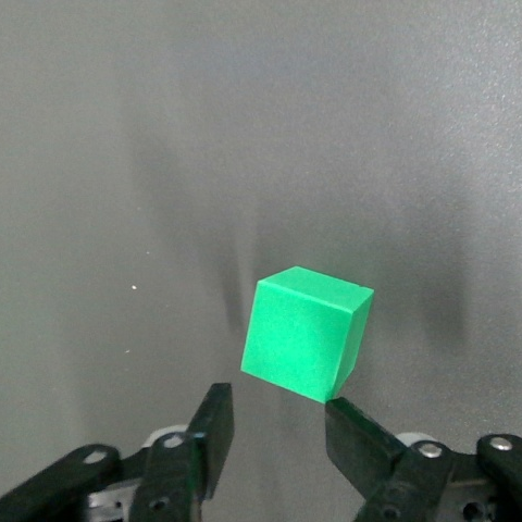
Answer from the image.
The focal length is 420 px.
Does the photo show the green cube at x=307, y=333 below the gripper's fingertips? No.
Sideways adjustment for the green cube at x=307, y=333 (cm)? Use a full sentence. Laterally, the green cube at x=307, y=333 lies away from the gripper tips by 0.9 cm to the right.
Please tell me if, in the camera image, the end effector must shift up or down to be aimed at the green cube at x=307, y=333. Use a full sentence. To face the green cube at x=307, y=333 head-on, the arm should shift in its camera frame up.
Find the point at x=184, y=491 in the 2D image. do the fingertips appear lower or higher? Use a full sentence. In the 2D image, the fingertips appear higher than the point at x=184, y=491.
